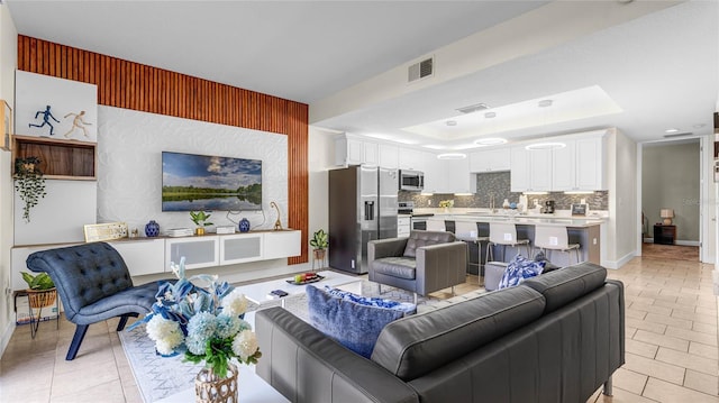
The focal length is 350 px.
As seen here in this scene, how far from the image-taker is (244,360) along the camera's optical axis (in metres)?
1.08

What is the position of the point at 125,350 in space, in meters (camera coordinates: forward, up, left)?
(2.85, -1.22, 1.92)

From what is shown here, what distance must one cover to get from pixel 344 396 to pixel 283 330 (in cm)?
48

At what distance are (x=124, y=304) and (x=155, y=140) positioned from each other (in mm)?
2581

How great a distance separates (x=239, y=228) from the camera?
505 centimetres

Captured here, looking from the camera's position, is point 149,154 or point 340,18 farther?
point 149,154

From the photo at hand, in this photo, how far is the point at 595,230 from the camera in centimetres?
526

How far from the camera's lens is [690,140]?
28.0 ft

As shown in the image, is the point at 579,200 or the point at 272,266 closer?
the point at 272,266

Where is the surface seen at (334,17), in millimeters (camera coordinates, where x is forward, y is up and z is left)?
(3203, 1695, 233)

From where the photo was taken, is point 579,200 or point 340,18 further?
point 579,200

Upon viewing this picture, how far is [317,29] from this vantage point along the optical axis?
343 centimetres

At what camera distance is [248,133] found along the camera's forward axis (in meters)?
5.32

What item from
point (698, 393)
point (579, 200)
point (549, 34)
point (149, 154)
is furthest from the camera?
point (579, 200)

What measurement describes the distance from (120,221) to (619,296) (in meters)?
4.97

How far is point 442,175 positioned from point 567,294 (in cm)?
683

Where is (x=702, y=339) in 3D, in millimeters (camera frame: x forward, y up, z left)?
(3021, -1199, -2979)

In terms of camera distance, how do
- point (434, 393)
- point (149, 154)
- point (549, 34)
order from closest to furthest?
1. point (434, 393)
2. point (549, 34)
3. point (149, 154)

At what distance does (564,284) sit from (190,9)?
3.61 m

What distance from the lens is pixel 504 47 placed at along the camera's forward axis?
323 cm

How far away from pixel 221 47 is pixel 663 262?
8290 millimetres

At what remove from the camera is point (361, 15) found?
10.3 ft

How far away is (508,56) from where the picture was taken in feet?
10.5
